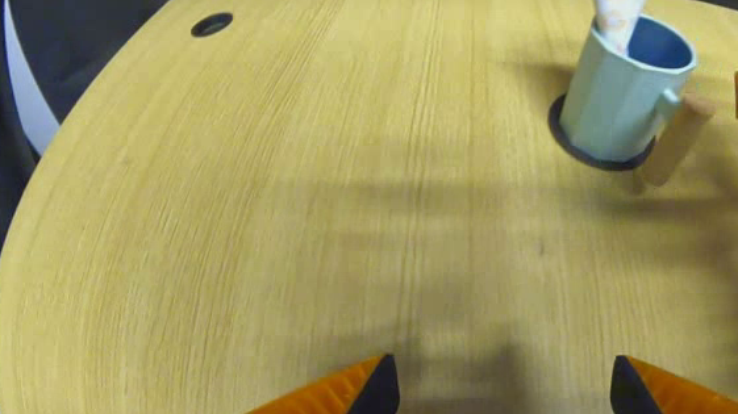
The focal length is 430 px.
the pale blue cup @ [621, 91] depth - 20.1cm
closest between the wooden desktop @ [322, 230] and point [565, 346] - point [565, 346]
the dark round coaster @ [621, 166] camera depth - 24.3cm
point [484, 115] to the dark round coaster @ [621, 166] dist - 10.6cm
lens-to-point [484, 115] distance - 28.6cm
